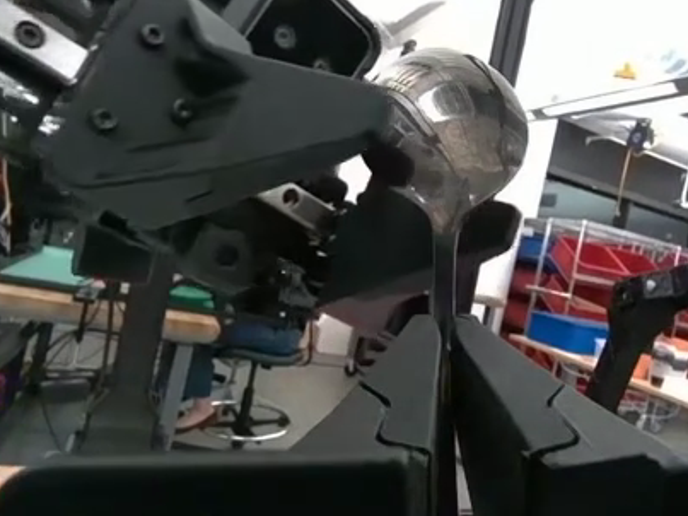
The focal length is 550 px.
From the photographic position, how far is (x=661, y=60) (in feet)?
9.955

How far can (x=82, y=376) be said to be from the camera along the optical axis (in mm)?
2808

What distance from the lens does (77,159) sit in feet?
0.419

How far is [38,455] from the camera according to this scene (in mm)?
2109

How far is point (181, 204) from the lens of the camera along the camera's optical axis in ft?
0.454

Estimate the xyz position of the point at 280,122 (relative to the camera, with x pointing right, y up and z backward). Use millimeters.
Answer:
(-13, 29, -119)

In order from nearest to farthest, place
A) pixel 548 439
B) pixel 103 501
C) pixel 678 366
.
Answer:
1. pixel 103 501
2. pixel 548 439
3. pixel 678 366

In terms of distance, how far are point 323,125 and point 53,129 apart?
63 mm

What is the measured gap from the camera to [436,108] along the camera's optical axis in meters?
0.112

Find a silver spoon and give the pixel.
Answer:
(449, 120)

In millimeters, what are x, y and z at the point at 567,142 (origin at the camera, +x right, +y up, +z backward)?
(2184, 1124, -5183)

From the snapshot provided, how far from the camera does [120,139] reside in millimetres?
129

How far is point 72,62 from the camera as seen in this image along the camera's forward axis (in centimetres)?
13.5

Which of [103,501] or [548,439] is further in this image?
[548,439]

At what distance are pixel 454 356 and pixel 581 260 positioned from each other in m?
4.675

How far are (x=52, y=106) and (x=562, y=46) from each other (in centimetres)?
401.6

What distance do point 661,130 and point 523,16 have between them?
5.198 meters

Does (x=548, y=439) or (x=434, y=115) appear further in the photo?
(x=434, y=115)
